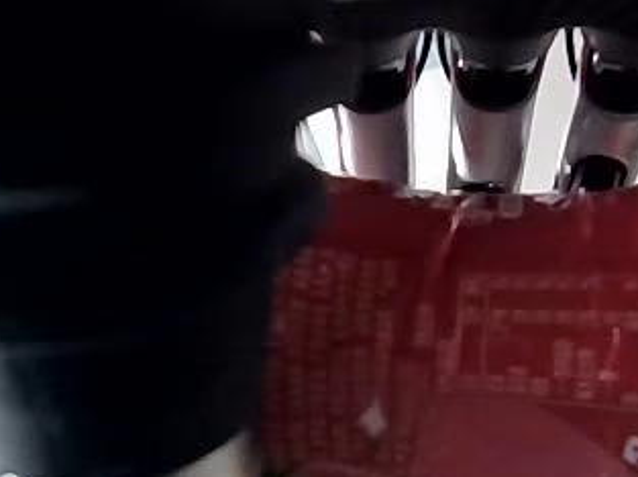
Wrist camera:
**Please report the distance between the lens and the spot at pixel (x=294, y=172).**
Roughly 0.06 m from the viewpoint.

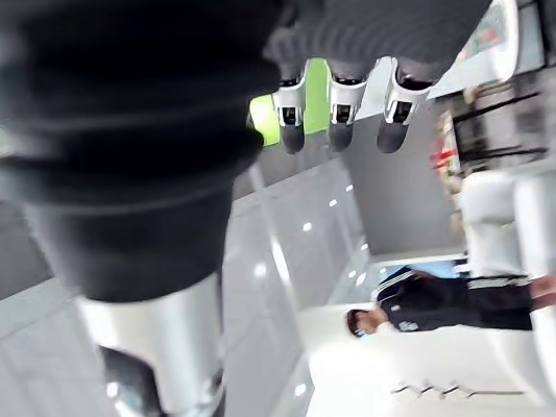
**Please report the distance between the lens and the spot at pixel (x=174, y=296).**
Roughly 0.07 m from the viewpoint.

